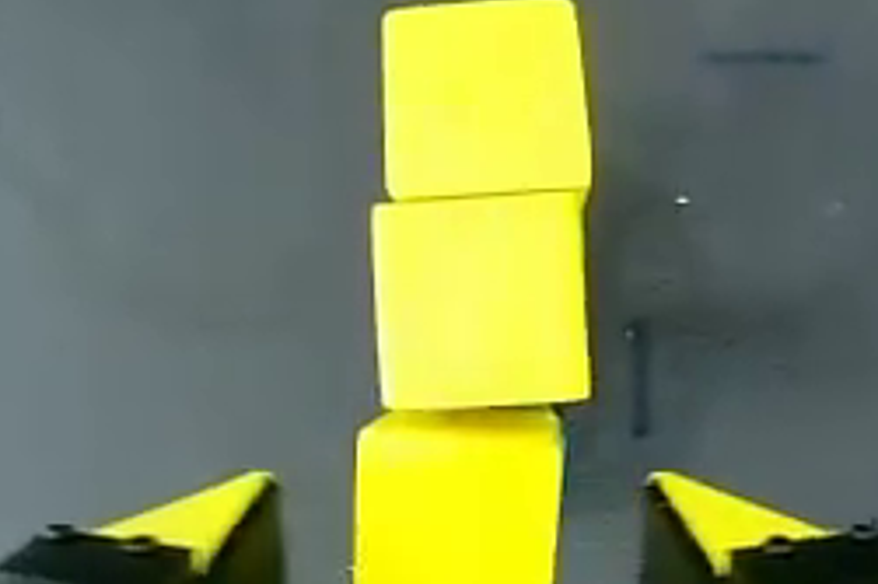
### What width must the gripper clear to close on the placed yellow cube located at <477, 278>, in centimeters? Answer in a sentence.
Measured across, the placed yellow cube located at <477, 278> comes to 2.9 centimeters.

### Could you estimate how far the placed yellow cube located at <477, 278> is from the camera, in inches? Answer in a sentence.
The estimated depth of the placed yellow cube located at <477, 278> from the camera is 4.1 inches.

